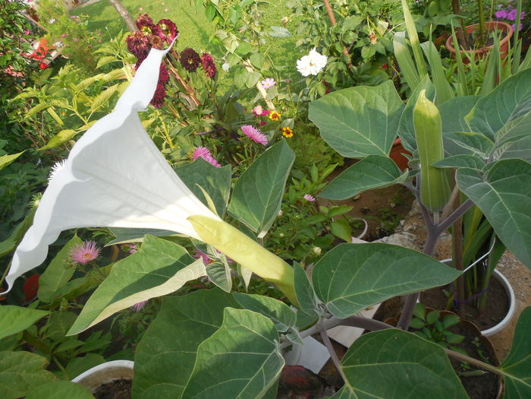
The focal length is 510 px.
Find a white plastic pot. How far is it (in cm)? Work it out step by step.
Location: (509, 296)
Edge pixels: (494, 269), (504, 327)
Size in pixels = sqrt((504 - 494)^2 + (327 - 269)^2) = 59 px
Real size ≈ 8.2 cm
Distance = focal length * real size / size in pixels = 510 * 8.2 / 59 = 70.9 cm
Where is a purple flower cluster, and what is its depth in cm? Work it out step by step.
Location: (155, 42)
Edge pixels: (146, 14), (159, 107)
Size in pixels = sqrt((159 - 146)^2 + (107 - 14)^2) = 94 px
Real size ≈ 17.2 cm
Distance = focal length * real size / size in pixels = 510 * 17.2 / 94 = 93.3 cm
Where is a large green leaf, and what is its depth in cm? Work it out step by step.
Location: (374, 275)
Edge pixels: (313, 283), (459, 272)
Size in pixels = sqrt((459 - 313)^2 + (283 - 272)^2) = 146 px
Real size ≈ 11.9 cm
Distance = focal length * real size / size in pixels = 510 * 11.9 / 146 = 41.6 cm
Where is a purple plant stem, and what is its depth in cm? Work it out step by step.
Location: (430, 252)
Edge pixels: (398, 327), (468, 199)
Size in pixels = sqrt((468 - 398)^2 + (327 - 199)^2) = 146 px
Real size ≈ 14.4 cm
Distance = focal length * real size / size in pixels = 510 * 14.4 / 146 = 50.3 cm
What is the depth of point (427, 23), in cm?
122.8
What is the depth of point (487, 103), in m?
0.435
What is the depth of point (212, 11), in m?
1.103
